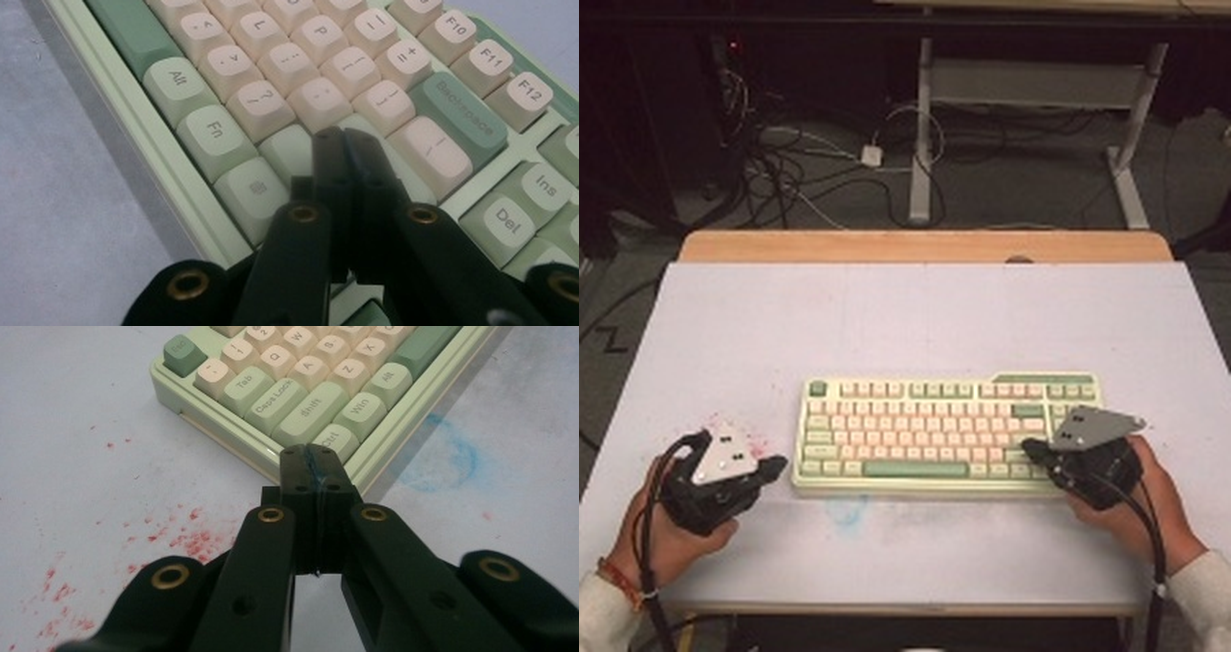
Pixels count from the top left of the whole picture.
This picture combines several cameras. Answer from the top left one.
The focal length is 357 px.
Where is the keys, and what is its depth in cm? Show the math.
Position in the image: (293, 51)
Edge pixels: (270, 81), (304, 53)
Span in the image = √((304 − 270)² + (81 − 53)²) = 44 px
True span ≈ 1.7 cm
Depth = focal length × true span / span in the image = 357 × 1.7 / 44 = 13.8 cm
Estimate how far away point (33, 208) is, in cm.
11.6
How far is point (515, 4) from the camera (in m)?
0.230
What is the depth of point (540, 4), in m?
0.236
